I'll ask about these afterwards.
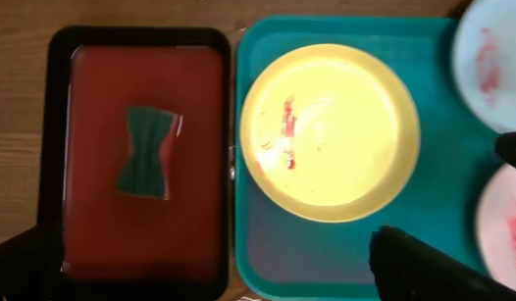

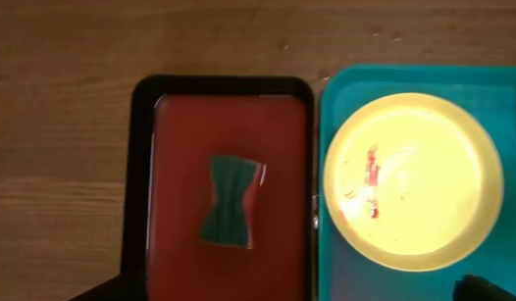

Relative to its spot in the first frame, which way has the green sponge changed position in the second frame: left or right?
right
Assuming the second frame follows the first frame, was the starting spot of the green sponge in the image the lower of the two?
no
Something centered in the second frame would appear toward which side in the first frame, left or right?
left
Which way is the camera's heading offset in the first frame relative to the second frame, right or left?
right
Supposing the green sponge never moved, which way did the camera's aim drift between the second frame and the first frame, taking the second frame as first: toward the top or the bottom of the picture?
the bottom
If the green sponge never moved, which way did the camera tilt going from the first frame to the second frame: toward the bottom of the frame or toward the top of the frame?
toward the top of the frame
